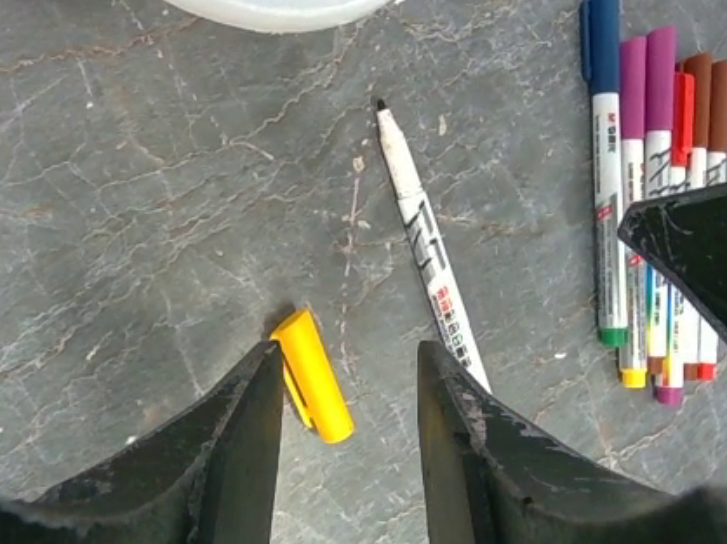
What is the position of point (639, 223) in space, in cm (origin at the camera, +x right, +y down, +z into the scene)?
(8.8, -1.6, 21.7)

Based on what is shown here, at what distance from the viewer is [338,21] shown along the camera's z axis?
4.17 inches

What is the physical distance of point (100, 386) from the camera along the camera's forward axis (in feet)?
0.609

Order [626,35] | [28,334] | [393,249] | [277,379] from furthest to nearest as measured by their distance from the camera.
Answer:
[626,35] → [393,249] → [28,334] → [277,379]

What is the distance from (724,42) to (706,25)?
14 millimetres

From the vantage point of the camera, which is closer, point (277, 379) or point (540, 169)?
point (277, 379)

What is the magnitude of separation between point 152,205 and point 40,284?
36 mm

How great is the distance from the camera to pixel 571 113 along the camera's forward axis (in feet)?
0.874

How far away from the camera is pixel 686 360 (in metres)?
0.283

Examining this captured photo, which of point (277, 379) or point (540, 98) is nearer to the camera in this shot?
point (277, 379)

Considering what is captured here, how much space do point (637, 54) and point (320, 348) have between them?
174 millimetres

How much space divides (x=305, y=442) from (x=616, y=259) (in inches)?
5.54

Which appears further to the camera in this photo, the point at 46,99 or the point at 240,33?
the point at 240,33

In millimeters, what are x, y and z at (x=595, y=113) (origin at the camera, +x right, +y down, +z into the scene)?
(91, -62, 265)

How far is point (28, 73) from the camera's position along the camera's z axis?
0.177 metres

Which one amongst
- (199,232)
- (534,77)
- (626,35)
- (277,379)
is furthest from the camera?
(626,35)

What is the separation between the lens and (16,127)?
0.176 metres

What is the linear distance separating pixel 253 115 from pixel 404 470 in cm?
12.7

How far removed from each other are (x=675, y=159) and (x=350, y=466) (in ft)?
0.599

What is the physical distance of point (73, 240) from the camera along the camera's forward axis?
0.182 m

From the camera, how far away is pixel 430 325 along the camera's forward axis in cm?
23.6

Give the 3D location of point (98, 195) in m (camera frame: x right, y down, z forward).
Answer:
(-0.073, -0.021, 0.185)

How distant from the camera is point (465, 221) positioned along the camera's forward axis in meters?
0.242
